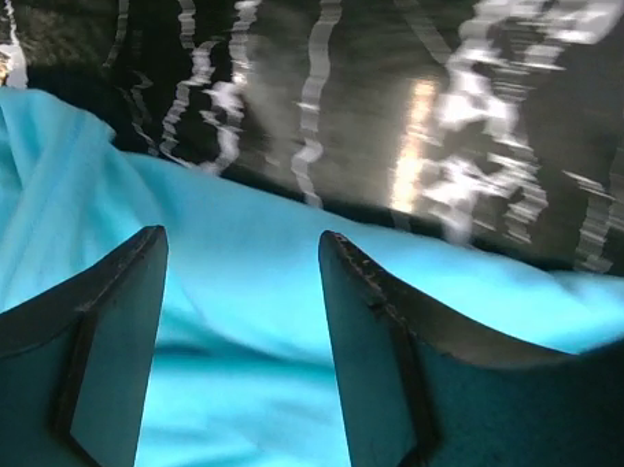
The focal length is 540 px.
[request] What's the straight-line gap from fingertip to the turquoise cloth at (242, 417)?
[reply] About 9.3 cm.
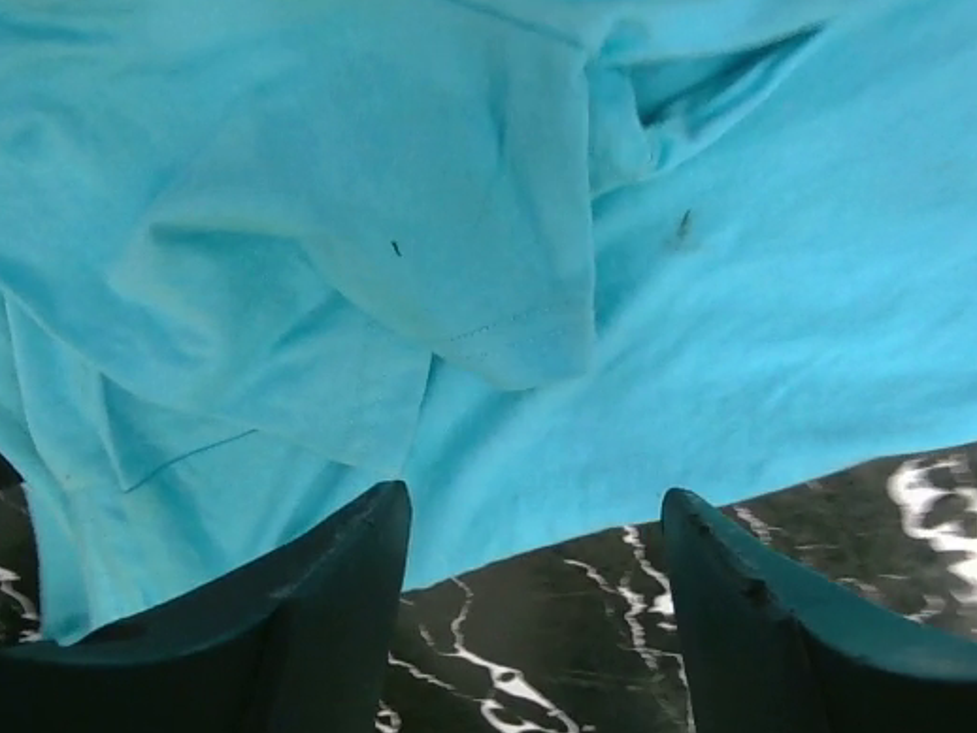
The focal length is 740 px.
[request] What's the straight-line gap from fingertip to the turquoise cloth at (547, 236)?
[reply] About 7.3 cm.
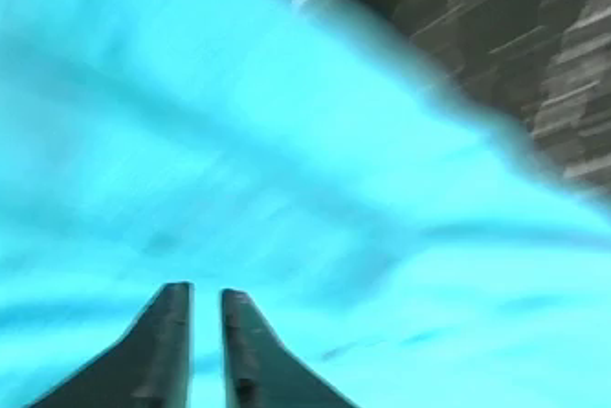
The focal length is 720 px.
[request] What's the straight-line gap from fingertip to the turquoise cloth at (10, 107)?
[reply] About 10.2 cm.
